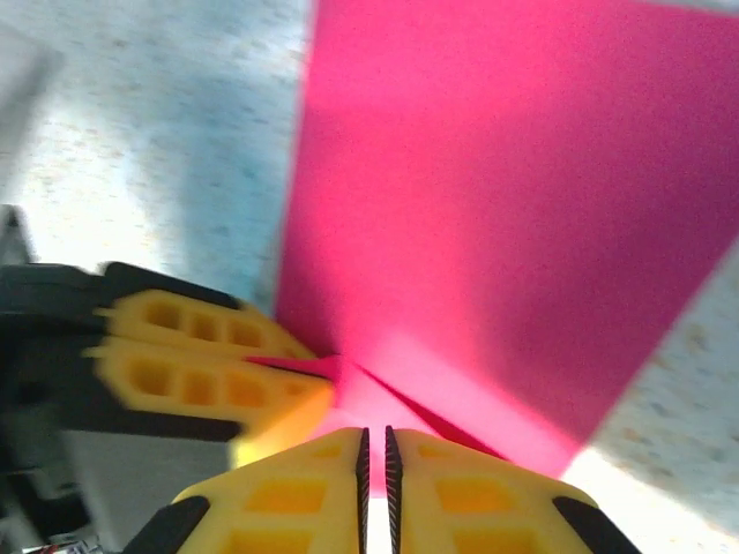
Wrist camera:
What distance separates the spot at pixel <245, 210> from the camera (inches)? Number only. 5.9
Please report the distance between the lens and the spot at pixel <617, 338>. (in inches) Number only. 3.4
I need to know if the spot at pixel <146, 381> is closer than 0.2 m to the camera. yes
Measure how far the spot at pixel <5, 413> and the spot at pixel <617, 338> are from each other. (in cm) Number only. 11.8
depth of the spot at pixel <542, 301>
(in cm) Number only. 9.4
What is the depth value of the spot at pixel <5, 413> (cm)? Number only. 8.6
